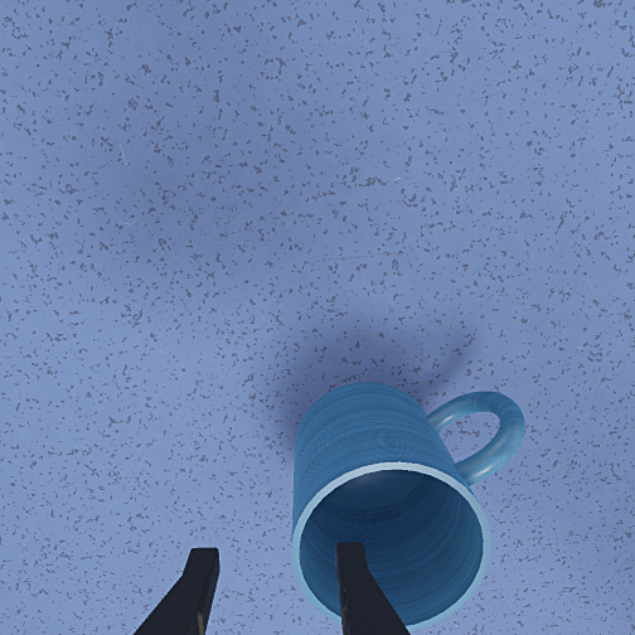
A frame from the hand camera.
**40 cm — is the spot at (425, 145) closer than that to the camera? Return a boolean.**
True

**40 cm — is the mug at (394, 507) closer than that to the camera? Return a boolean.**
True

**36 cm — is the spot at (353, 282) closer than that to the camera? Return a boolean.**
True

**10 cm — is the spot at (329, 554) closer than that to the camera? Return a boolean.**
False

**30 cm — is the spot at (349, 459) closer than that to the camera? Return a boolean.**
True

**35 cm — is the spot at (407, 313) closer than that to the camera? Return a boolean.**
True

